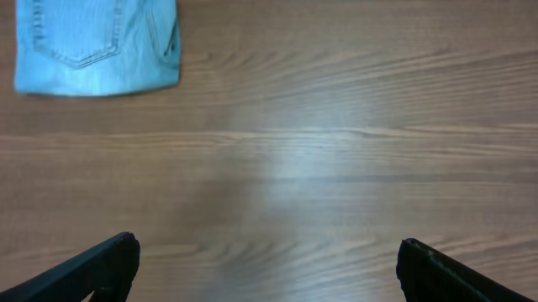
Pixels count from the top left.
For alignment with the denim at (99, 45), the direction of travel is left.
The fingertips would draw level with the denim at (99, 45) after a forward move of 32.9 cm.
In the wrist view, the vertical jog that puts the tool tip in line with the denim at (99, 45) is 4.0 cm up.
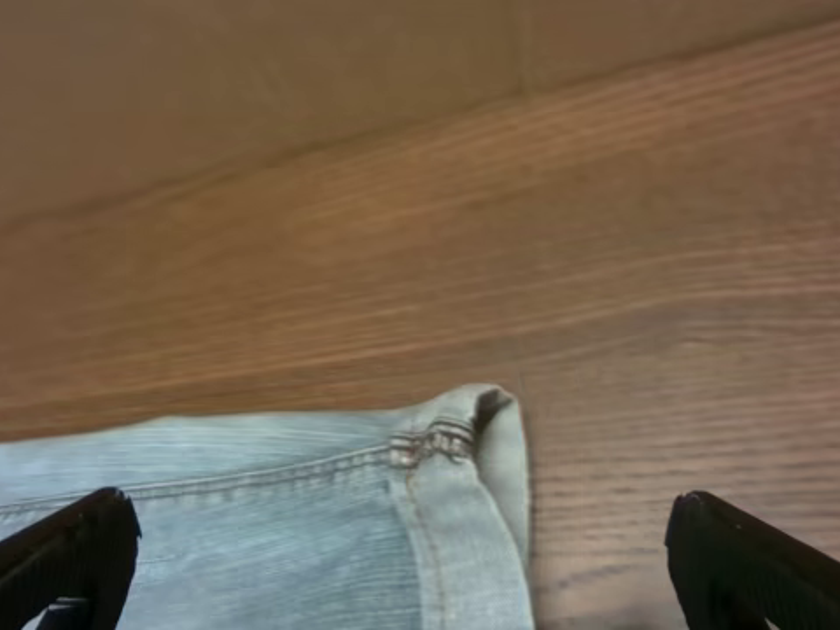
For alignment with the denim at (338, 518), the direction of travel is left.
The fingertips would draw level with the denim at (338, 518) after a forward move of 10.5 cm.
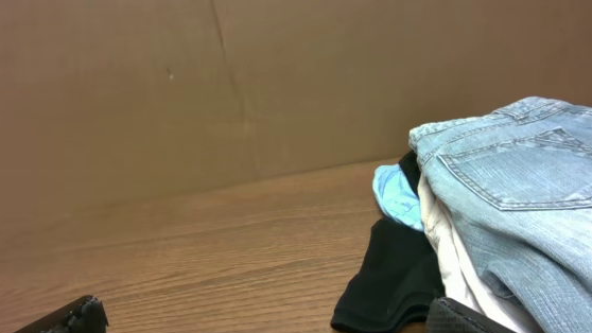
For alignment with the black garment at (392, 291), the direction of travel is right.
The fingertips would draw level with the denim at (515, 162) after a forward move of 24.2 cm.
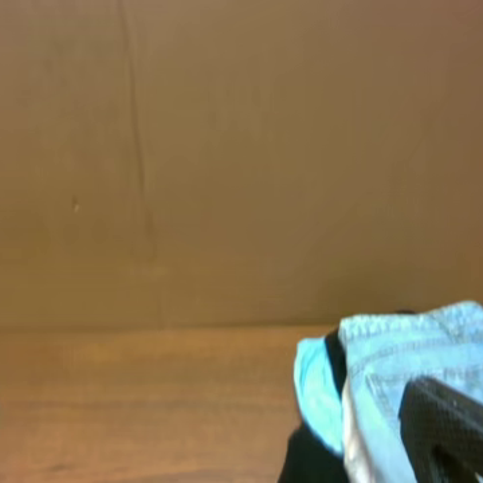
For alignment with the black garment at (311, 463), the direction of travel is right.
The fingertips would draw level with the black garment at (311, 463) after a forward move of 23.6 cm.
